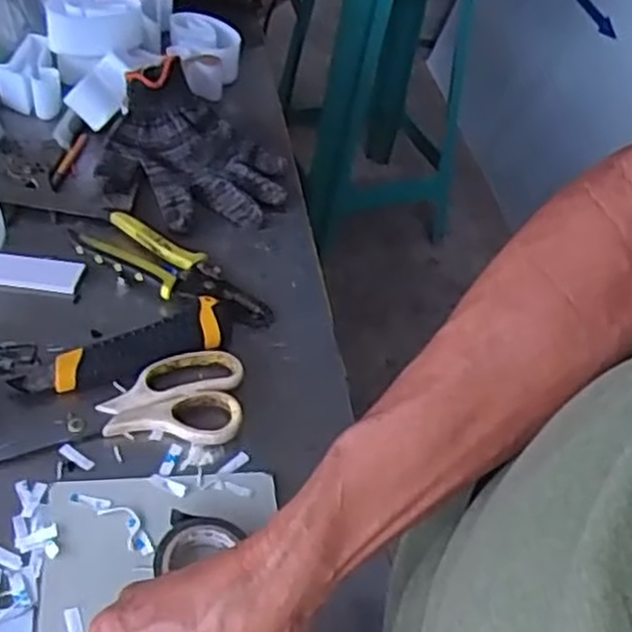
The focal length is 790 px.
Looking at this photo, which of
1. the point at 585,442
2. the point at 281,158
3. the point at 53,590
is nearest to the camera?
the point at 585,442

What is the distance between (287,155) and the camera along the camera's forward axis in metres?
0.768

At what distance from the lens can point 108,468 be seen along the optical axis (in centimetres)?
49.6

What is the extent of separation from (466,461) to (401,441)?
0.103ft

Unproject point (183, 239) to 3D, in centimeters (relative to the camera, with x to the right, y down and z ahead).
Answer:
(-11.1, -6.4, 65.3)

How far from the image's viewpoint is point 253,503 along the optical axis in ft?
1.584

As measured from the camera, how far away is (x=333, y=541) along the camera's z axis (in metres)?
0.334

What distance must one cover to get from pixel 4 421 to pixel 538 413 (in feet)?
1.132

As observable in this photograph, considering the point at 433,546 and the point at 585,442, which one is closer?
the point at 585,442

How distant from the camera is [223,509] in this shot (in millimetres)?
473

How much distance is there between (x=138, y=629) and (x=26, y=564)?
0.465ft

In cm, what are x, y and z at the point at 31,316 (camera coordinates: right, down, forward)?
(-21.7, 0.0, 58.6)

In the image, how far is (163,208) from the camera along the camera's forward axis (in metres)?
0.682

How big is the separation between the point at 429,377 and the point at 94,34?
1.867 feet

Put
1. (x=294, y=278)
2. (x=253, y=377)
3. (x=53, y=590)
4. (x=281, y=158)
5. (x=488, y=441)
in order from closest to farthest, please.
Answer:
(x=488, y=441) → (x=53, y=590) → (x=253, y=377) → (x=294, y=278) → (x=281, y=158)

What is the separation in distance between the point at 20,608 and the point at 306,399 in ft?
0.756

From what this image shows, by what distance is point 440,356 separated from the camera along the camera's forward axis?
35.2 cm

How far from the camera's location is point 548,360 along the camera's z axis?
35.0 cm

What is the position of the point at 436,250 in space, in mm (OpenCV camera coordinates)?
(289, -157, 1921)

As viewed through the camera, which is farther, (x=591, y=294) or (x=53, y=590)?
(x=53, y=590)

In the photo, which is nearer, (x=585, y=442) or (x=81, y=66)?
(x=585, y=442)

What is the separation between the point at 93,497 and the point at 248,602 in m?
0.186

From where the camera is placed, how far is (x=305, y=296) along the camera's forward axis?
2.066 feet
